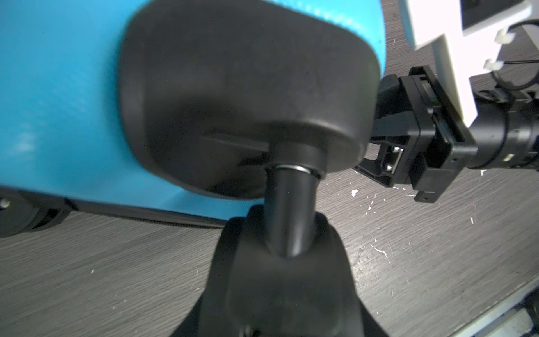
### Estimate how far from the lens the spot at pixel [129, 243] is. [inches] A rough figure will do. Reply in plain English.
The spot at pixel [129, 243] is at a depth of 8 inches.

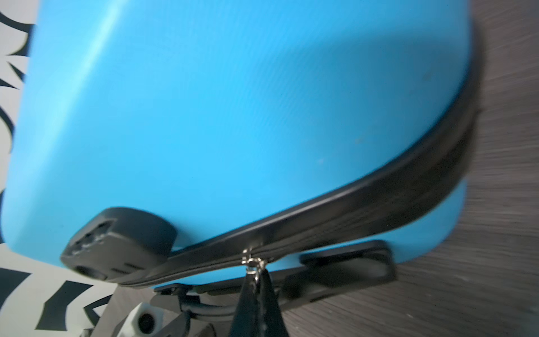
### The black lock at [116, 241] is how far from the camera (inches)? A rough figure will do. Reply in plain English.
The distance between the lens and the black lock at [116, 241] is 3 inches.

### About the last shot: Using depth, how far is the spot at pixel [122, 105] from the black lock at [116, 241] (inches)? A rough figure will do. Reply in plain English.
The real-world distance between the spot at pixel [122, 105] and the black lock at [116, 241] is approximately 2 inches.

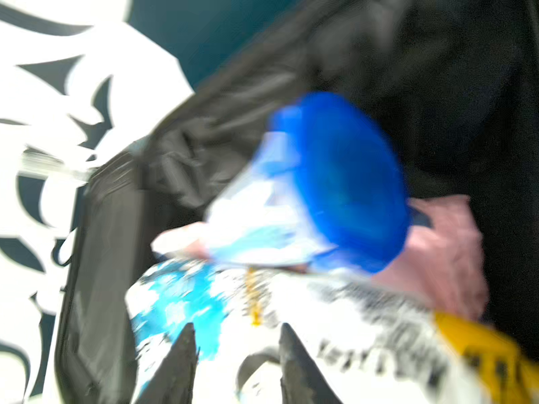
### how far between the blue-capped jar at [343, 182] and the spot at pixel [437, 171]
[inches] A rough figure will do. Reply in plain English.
The distance separating the blue-capped jar at [343, 182] and the spot at pixel [437, 171] is roughly 3 inches.

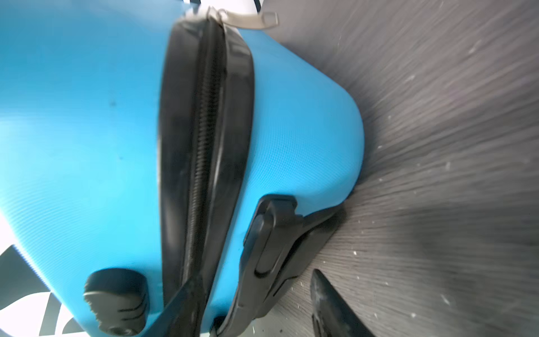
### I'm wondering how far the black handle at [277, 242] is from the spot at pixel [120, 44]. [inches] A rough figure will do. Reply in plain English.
The segment joining the spot at pixel [120, 44] and the black handle at [277, 242] has a length of 4 inches.

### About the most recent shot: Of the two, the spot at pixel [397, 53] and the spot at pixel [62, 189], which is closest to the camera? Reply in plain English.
In the depth comparison of the spot at pixel [397, 53] and the spot at pixel [62, 189], the closer one is the spot at pixel [62, 189].

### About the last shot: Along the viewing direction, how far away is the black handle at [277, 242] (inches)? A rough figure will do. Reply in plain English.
The depth of the black handle at [277, 242] is 4 inches.

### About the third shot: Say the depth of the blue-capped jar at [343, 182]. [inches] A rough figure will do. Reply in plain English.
Looking through the camera, the blue-capped jar at [343, 182] is about 4 inches away.

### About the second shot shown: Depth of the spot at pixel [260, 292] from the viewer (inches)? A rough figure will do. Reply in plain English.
Measured from the camera, the spot at pixel [260, 292] is 3 inches away.

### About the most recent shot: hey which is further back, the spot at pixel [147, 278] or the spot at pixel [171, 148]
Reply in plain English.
Comparing the spot at pixel [171, 148] and the spot at pixel [147, 278], the more distant object is the spot at pixel [147, 278].

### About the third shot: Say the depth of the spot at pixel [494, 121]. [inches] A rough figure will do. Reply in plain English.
The camera sees the spot at pixel [494, 121] at a depth of 5 inches.

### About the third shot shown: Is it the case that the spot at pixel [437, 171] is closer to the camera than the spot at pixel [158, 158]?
yes

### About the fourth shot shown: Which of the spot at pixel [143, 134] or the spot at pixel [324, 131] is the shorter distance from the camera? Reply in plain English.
Of the spot at pixel [324, 131] and the spot at pixel [143, 134], the one nearer the lens is the spot at pixel [143, 134].

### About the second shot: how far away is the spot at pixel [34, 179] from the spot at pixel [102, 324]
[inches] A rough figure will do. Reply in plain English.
The distance of the spot at pixel [102, 324] from the spot at pixel [34, 179] is about 22 inches.

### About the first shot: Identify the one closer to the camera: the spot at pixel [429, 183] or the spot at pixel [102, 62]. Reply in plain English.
The spot at pixel [429, 183] and the spot at pixel [102, 62] differ in depth, and the closer of them is the spot at pixel [102, 62].

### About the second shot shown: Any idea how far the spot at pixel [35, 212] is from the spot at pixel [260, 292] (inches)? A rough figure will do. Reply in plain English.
The straight-line distance between the spot at pixel [35, 212] and the spot at pixel [260, 292] is 3 inches.

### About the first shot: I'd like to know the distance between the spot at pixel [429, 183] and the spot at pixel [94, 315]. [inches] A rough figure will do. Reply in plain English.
The estimated distance from the spot at pixel [94, 315] to the spot at pixel [429, 183] is 13 inches.

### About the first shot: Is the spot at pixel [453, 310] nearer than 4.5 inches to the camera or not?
no

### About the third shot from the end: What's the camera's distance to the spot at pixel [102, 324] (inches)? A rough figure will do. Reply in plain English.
The spot at pixel [102, 324] appears at a camera distance of 16 inches.

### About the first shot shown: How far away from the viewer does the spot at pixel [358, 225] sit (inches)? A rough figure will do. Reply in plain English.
The scene depth at the spot at pixel [358, 225] is 10 inches.

